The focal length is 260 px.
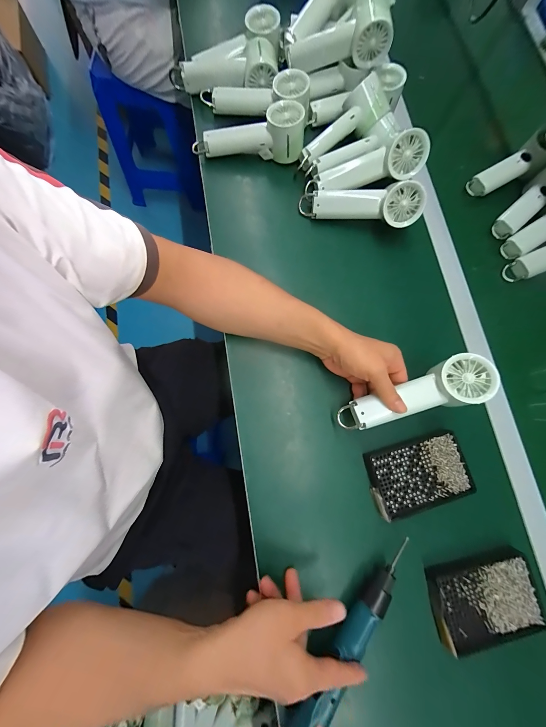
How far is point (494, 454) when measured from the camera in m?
0.410

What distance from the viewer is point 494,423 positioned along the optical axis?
41.1 cm

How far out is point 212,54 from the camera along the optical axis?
475 mm

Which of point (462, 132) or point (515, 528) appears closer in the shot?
point (515, 528)

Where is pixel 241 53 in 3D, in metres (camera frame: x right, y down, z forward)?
(-0.056, -0.558, 0.464)

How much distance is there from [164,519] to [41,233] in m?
0.455

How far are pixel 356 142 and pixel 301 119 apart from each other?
0.339 ft

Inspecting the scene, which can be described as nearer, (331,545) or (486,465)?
(331,545)

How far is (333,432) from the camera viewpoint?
15.25 inches

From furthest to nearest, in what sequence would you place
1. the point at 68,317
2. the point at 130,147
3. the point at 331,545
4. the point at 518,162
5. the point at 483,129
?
the point at 130,147
the point at 483,129
the point at 518,162
the point at 331,545
the point at 68,317

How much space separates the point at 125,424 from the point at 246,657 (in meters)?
0.274

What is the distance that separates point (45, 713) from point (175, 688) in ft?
0.386

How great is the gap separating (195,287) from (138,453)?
236 millimetres

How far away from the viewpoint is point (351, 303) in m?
0.531

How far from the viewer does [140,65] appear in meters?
0.756

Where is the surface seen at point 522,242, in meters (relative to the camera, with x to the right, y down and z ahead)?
(0.458, -0.224, 0.474)

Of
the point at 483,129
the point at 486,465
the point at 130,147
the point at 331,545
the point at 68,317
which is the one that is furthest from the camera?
the point at 130,147

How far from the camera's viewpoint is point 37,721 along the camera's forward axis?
233mm

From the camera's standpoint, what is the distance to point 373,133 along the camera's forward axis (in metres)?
0.444

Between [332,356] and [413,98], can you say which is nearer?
[332,356]

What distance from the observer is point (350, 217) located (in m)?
0.450

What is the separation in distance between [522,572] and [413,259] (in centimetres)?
49.6

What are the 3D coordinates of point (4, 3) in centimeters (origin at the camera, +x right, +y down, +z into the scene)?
(-122.7, -165.1, 117.9)
